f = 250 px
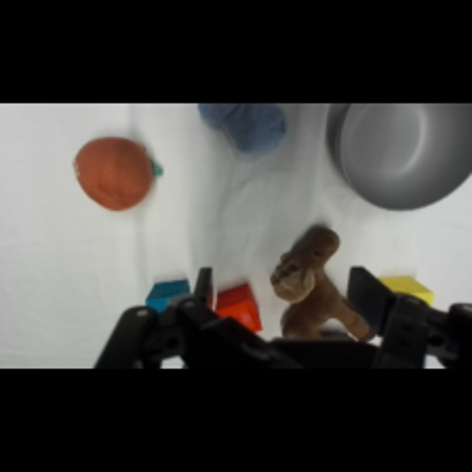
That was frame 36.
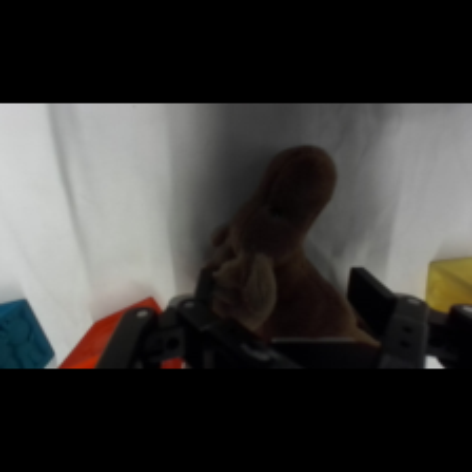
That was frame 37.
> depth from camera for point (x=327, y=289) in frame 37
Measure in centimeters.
Maybe 15.4 cm.
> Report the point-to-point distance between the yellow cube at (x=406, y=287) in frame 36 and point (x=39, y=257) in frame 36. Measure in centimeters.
They're about 58.0 cm apart.
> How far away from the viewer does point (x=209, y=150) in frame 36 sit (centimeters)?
That's 36.0 cm.
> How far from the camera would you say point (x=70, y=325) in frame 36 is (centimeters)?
Close to 44.6 cm.
